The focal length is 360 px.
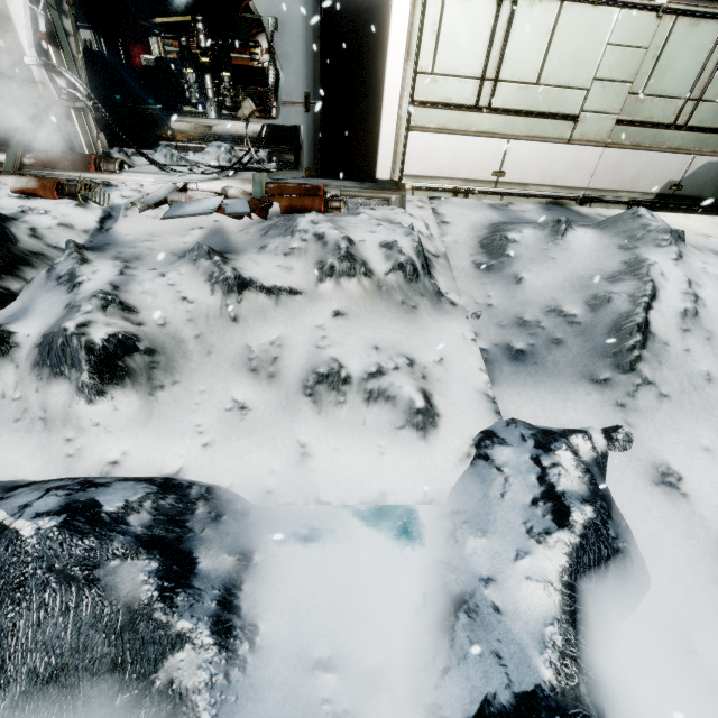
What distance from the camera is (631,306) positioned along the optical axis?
4.15m

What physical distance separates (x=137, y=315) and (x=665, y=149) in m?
9.05

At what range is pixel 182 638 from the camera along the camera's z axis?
207 cm

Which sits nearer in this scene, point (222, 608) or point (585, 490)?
point (222, 608)

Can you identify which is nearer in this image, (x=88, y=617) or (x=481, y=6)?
(x=88, y=617)

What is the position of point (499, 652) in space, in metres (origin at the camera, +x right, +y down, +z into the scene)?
(0.85, 1.76, 2.16)

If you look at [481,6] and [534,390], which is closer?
[534,390]

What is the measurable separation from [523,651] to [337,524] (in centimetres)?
145

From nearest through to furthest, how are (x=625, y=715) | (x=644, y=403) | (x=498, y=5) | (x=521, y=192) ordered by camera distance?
(x=625, y=715)
(x=644, y=403)
(x=498, y=5)
(x=521, y=192)

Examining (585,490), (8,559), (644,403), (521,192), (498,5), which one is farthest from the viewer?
(521,192)

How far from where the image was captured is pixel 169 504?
2623mm

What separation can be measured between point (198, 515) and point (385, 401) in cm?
180

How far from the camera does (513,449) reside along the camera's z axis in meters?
3.27

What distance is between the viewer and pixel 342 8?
17.5 ft

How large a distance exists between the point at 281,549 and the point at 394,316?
2.61 meters

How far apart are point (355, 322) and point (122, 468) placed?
2526 mm

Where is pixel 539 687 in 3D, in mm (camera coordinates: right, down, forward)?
(1010, 1841, 2014)

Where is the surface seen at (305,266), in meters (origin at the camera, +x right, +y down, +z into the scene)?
(-0.61, -1.06, 4.11)

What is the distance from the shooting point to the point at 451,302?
4793 millimetres

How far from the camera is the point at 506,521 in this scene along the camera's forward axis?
9.23 ft

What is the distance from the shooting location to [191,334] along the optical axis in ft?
11.6

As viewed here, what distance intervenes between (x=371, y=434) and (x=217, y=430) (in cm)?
139

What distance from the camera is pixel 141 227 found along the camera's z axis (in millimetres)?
5160
